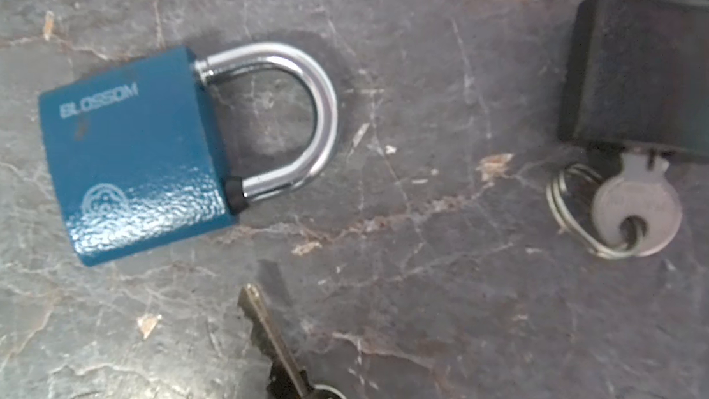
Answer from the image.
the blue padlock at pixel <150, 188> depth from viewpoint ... 9cm
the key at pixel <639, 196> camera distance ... 9cm
